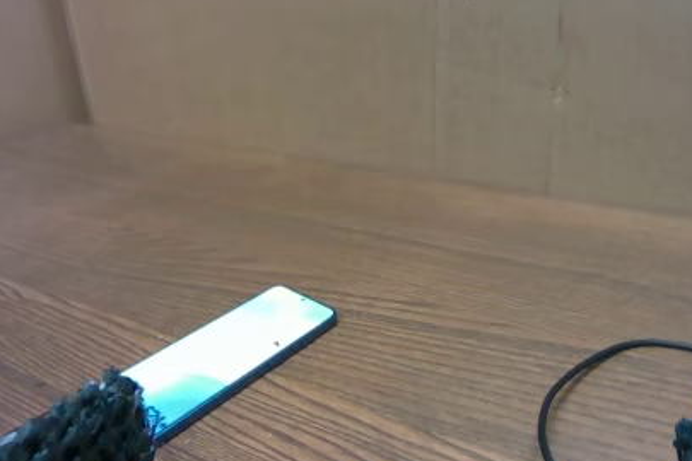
How far must I push the gripper forward so the fingertips line up with the phone? Report lengths in centimetres. Round it. Tell me briefly.
Answer: Approx. 22 cm.
Left/right offset of the phone with respect to the end effector? Report lengths in centimetres. Round it. Tell me briefly.
Answer: Around 16 cm left.
